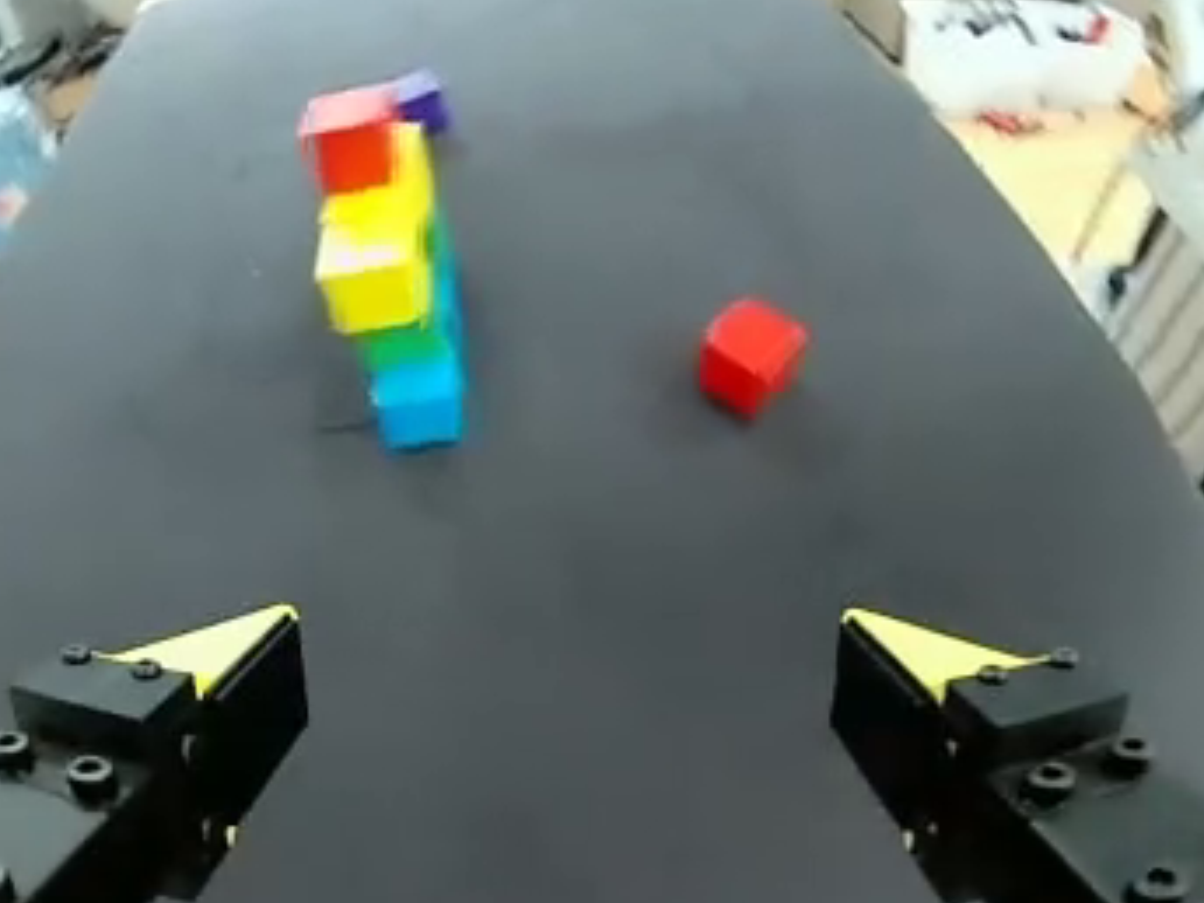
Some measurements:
**Question:** If a level laser beam moves upward across the image from its bottom, which of the yellow cube at (372,274) or the small purple cube at (418,99) does it cross first?
**Answer:** the yellow cube

**Question:** Going from the top of the image toward the bottom, which do you get to later: the yellow cube at (372,274) or the small purple cube at (418,99)?
**Answer:** the yellow cube

**Question:** Is it true that the small purple cube at (418,99) is closer to the camera than the yellow cube at (372,274)?
**Answer:** no

**Question:** If the arm on the image's left takes whichever of the two is further left, which does it take, the small purple cube at (418,99) or the small red cube at (754,344)?
**Answer:** the small purple cube

**Question:** With +z pointing forward from the camera, does the small purple cube at (418,99) have the lesser z coordinate compared with the yellow cube at (372,274)?
**Answer:** no

**Question:** If the small red cube at (754,344) were moved halfway toward the yellow cube at (372,274), would it then be left of the yellow cube at (372,274) in the camera's view?
**Answer:** no

